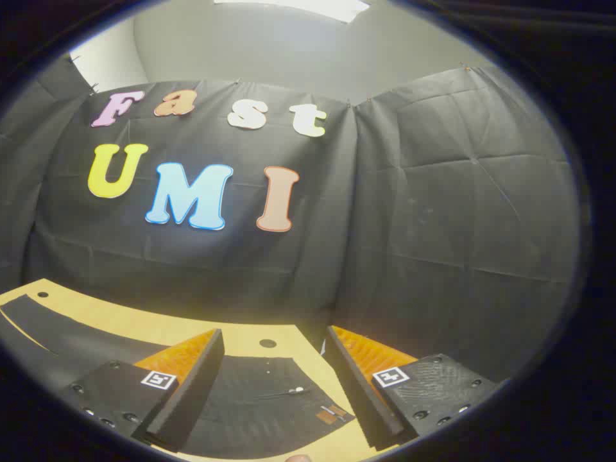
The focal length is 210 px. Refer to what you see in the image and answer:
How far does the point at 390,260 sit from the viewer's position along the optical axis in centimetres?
78.0

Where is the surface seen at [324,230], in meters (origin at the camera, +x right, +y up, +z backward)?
(0.081, 0.004, -1.036)

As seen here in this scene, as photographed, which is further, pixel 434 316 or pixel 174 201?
pixel 174 201

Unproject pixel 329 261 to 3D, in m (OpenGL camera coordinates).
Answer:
(0.109, -0.166, -1.036)

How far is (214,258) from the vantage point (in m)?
0.85

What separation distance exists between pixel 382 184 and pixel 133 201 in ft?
3.78

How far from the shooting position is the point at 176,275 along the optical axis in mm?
776

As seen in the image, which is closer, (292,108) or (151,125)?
(151,125)

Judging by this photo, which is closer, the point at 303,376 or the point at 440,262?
the point at 303,376

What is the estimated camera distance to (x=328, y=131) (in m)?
1.10

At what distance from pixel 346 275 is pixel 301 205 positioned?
44.2 centimetres

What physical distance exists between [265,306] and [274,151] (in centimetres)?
86.7

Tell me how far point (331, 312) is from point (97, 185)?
1.47 m

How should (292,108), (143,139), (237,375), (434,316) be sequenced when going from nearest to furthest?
(237,375), (434,316), (143,139), (292,108)

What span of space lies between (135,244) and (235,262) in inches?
19.61

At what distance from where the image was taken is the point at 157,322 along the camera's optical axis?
0.57 metres

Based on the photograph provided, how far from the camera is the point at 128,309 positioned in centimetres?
57.7

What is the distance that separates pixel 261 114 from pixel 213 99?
0.979 feet

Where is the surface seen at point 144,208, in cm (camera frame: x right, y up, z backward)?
(-72.9, 14.2, -75.1)

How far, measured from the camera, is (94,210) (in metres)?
0.65

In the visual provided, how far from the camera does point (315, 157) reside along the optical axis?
1.07 meters

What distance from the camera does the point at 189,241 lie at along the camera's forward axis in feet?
2.65

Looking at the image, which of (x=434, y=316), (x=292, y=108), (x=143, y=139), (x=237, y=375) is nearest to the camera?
(x=237, y=375)
